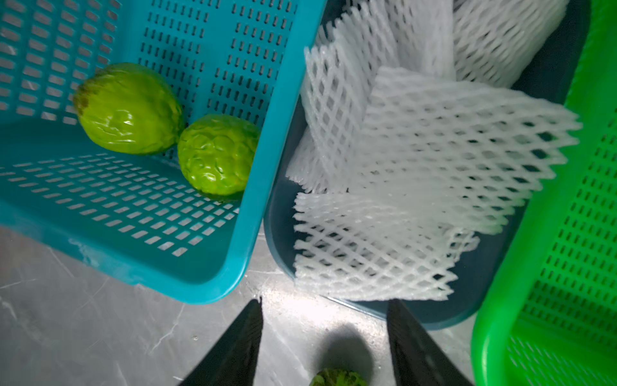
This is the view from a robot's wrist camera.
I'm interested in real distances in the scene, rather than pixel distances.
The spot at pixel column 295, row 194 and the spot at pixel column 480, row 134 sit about 125 millimetres from each other.
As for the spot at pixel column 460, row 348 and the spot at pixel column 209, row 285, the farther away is the spot at pixel column 460, row 348.
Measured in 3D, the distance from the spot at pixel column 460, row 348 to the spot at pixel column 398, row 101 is 232 millimetres.
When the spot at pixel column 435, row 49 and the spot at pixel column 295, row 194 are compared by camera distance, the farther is the spot at pixel column 295, row 194.
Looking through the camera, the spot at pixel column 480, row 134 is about 121 millimetres away.
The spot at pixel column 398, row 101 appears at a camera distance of 125 millimetres.
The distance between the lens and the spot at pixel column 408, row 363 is 69 millimetres.
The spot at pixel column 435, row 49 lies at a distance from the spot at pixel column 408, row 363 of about 144 millimetres.
